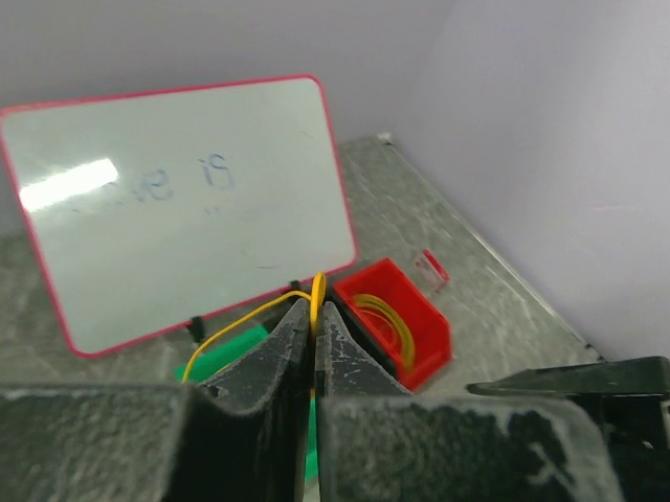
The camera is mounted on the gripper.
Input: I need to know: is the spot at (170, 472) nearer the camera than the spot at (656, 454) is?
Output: yes
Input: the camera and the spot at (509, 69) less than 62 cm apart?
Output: no
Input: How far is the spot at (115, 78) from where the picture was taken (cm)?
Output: 56 cm, roughly.
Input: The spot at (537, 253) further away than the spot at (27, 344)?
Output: yes
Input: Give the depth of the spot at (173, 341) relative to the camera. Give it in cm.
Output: Approximately 60 cm.
